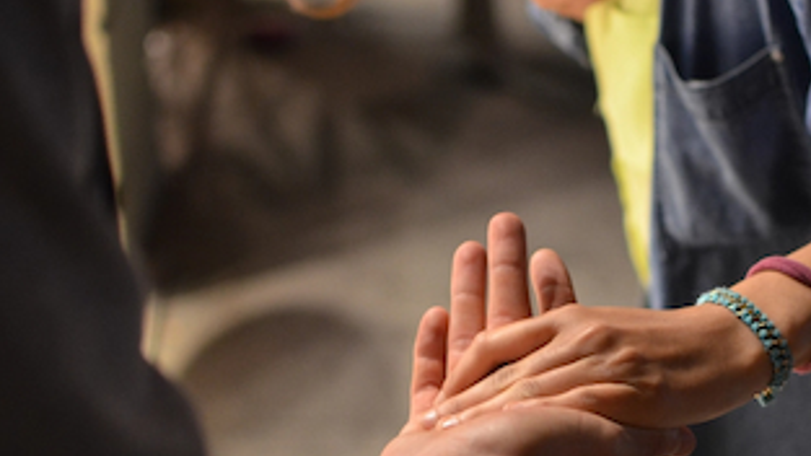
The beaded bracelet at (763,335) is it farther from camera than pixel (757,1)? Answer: No.
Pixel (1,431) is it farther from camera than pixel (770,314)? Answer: No.
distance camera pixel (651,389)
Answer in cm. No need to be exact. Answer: The scene depth at pixel (651,389) is 82 centimetres.
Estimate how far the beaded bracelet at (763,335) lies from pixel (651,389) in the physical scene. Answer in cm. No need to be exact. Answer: Pixel (651,389) and the beaded bracelet at (763,335) sit about 8 centimetres from each other.
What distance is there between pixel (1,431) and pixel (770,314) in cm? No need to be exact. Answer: As the crow flies, pixel (1,431) to pixel (770,314) is 48 centimetres.
